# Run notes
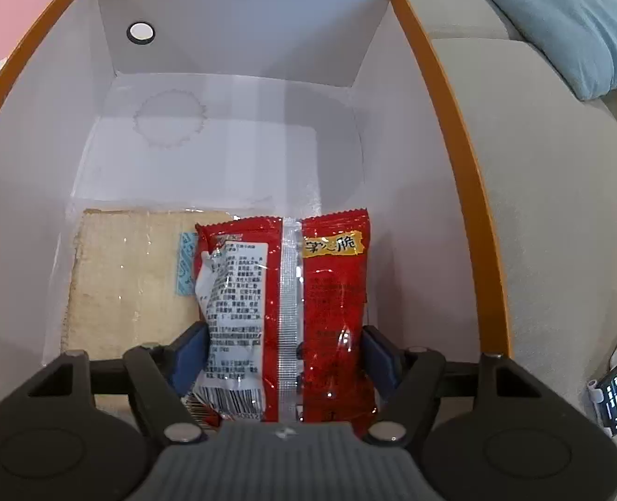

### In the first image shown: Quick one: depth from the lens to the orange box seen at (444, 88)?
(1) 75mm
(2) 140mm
(2)

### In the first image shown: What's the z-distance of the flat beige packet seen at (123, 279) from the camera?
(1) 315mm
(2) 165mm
(2)

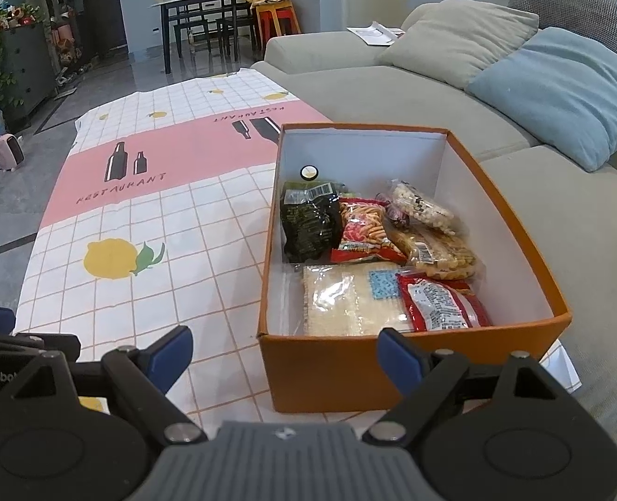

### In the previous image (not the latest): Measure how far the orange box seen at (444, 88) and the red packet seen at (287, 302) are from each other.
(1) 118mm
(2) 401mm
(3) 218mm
(1)

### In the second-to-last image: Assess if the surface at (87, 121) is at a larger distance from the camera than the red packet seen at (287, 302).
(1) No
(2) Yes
(2)

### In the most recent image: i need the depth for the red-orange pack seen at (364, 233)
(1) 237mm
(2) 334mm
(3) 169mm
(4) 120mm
(2)

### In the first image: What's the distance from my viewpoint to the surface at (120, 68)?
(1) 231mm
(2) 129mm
(1)

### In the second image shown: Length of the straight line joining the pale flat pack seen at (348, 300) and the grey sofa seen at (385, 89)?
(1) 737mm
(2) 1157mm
(1)

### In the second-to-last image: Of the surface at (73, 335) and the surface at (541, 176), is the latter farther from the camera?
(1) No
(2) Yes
(2)

